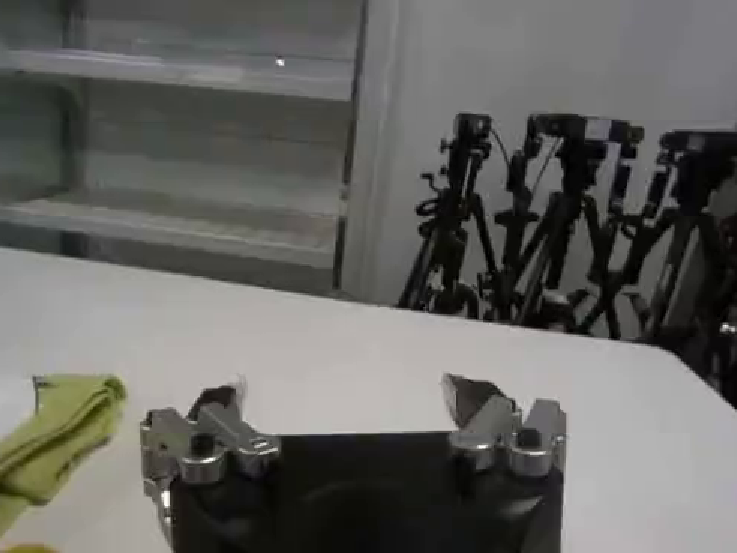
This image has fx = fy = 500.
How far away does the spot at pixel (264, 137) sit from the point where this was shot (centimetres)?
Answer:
143.3 centimetres.
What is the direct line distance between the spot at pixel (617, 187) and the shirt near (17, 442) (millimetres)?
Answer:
1324 millimetres.
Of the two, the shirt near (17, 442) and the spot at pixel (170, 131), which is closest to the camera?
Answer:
The shirt near (17, 442).
